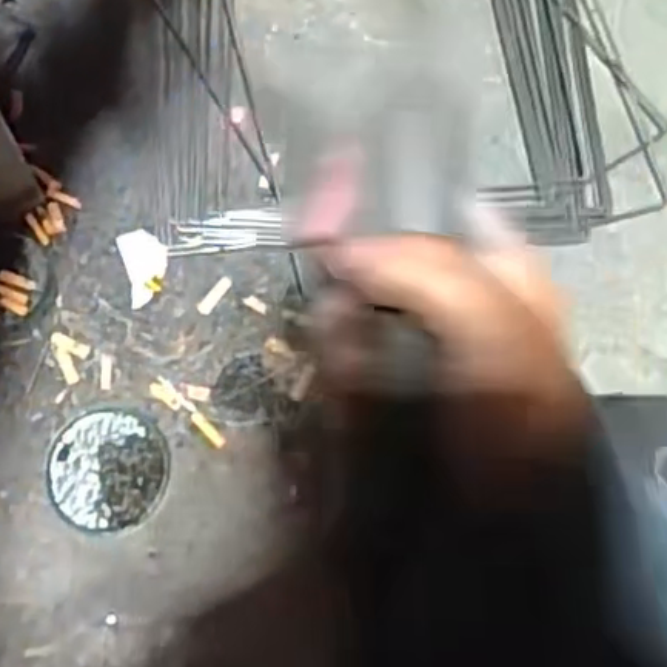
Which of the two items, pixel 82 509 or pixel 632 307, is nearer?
pixel 82 509

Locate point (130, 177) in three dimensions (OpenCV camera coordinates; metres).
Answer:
(-0.185, -0.141, 0.825)

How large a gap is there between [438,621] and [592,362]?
23.39 inches

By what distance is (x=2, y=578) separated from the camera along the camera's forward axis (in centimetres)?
76.5

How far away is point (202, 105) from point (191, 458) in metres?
0.316

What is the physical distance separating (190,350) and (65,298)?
0.384ft

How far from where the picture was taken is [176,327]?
809 millimetres

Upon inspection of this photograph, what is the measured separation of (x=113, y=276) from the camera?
2.649 feet

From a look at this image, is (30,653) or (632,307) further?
(632,307)

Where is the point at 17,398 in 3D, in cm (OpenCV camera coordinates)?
(-26.4, 5.2, 78.5)

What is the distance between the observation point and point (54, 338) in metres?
0.793

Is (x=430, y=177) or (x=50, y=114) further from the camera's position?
(x=50, y=114)

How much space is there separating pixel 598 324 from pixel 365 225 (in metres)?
0.595

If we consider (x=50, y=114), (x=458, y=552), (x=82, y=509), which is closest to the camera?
(x=458, y=552)

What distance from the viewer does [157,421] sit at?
79.1 centimetres

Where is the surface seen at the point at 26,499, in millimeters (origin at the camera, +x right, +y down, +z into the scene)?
(-249, 131, 775)

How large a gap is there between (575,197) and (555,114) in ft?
0.281

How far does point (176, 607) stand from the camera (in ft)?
2.542

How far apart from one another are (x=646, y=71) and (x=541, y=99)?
0.357ft

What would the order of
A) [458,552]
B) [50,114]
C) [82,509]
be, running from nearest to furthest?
[458,552] < [82,509] < [50,114]

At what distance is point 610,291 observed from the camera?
0.852 meters

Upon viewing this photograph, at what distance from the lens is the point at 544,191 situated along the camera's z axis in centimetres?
85.0

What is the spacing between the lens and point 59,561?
0.770 meters
